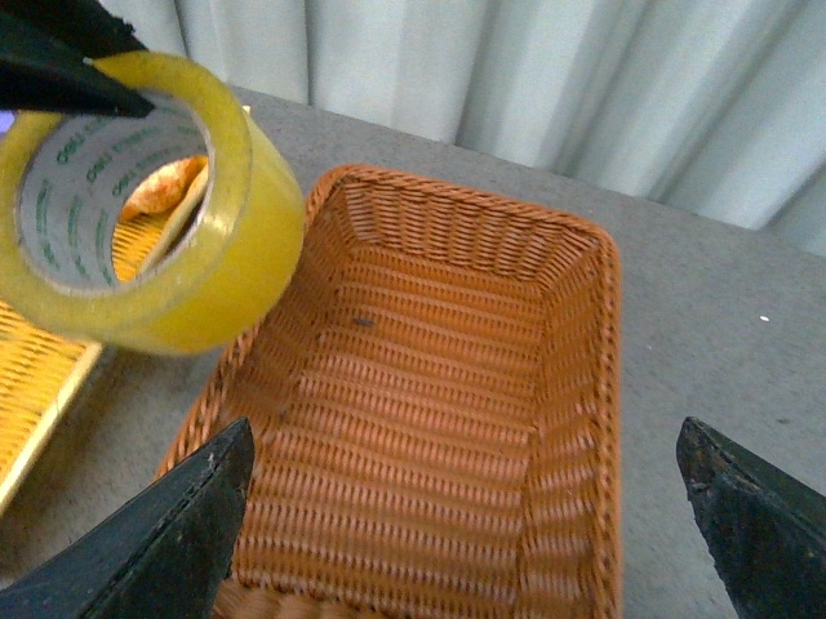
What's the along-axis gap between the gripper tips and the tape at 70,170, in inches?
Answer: around 5.2 in
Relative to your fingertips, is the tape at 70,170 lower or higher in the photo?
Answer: higher
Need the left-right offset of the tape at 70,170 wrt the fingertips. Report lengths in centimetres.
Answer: left 14.7 cm
